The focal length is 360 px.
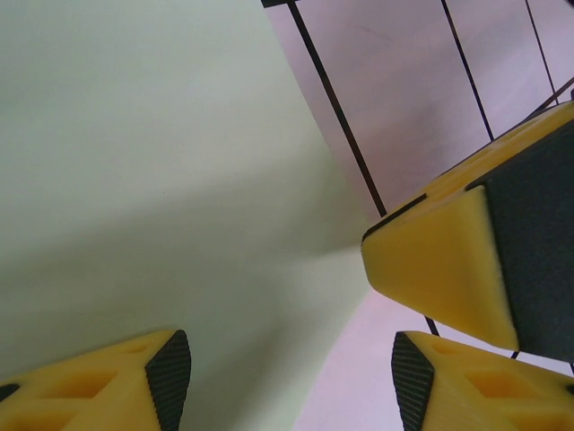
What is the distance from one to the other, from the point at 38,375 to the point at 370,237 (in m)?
0.08

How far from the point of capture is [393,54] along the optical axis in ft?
0.51

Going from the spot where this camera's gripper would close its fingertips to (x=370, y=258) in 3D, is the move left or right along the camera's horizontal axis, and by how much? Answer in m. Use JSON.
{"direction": "right", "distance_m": 0.022}

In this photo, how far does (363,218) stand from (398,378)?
0.06 metres

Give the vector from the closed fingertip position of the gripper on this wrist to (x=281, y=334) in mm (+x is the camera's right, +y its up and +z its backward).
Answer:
(-3, -3, -21)

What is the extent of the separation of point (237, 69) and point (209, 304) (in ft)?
0.24

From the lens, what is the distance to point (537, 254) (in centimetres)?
6.7

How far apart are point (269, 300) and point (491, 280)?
6.4 centimetres

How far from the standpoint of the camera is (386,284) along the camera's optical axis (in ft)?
0.32

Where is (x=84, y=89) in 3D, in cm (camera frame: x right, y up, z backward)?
(-5.1, 3.3, -9.0)

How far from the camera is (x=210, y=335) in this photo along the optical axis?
0.334 ft

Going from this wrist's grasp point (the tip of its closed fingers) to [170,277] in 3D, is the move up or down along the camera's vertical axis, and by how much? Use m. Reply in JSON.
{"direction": "up", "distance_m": 0.018}

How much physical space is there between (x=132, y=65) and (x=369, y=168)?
0.299 feet

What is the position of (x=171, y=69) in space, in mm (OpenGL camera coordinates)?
(-33, 43, -102)

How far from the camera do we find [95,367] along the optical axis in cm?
7.0

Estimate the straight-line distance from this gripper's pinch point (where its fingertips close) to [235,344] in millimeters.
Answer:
21

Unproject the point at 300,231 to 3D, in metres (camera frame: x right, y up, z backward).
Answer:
(0.005, -0.005, -0.122)

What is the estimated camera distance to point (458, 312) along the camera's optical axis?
0.08 m

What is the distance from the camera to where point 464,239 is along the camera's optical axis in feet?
0.24

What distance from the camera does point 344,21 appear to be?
5.57 inches

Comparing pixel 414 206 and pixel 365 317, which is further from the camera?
pixel 365 317

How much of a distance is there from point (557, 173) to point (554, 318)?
2.8cm

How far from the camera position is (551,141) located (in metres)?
0.06

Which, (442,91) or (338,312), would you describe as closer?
(338,312)

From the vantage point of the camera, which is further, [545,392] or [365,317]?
[365,317]

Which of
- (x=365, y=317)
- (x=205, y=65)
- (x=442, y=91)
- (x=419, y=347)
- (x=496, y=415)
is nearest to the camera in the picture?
(x=496, y=415)

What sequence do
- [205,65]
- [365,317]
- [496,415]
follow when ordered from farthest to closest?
1. [365,317]
2. [205,65]
3. [496,415]
